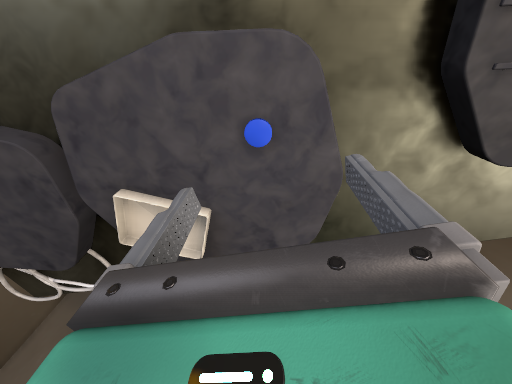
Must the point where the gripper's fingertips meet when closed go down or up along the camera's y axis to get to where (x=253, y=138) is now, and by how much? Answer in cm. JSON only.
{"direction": "up", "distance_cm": 7.9}

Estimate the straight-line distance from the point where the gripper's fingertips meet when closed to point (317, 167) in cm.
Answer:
23.1

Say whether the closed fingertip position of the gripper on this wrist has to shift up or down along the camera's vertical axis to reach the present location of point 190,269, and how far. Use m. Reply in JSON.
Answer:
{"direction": "down", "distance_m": 0.031}

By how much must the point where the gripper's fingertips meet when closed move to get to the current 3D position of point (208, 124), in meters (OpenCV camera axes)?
(-0.084, -0.102, 0.177)

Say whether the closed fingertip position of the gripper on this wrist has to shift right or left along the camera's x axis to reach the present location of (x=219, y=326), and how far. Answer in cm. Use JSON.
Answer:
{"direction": "left", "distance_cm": 1.7}

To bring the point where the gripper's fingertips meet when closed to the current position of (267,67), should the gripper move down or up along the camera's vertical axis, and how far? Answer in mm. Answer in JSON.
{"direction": "up", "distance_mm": 166}

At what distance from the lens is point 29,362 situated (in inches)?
49.48

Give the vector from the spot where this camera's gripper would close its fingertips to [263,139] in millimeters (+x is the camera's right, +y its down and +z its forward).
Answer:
(4, -78, 176)

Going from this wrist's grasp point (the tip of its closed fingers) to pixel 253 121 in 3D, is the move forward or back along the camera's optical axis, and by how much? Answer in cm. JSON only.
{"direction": "forward", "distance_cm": 16.3}

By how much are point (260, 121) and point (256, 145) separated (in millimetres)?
38

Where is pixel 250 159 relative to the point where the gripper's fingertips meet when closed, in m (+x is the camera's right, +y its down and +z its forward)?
(-0.017, -0.050, 0.204)

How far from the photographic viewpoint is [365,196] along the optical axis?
11.3 centimetres

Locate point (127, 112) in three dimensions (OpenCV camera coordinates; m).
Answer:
(-0.203, -0.126, 0.326)

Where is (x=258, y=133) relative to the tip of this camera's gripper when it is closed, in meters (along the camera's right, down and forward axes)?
(-0.004, -0.086, 0.171)

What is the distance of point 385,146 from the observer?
0.404 meters

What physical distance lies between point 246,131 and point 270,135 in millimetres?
38

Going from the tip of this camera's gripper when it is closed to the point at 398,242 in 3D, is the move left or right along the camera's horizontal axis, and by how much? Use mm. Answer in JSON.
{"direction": "right", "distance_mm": 31}

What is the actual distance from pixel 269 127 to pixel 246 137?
0.039 meters

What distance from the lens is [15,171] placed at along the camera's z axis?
0.404 metres

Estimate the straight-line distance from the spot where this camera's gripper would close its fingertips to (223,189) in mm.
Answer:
248
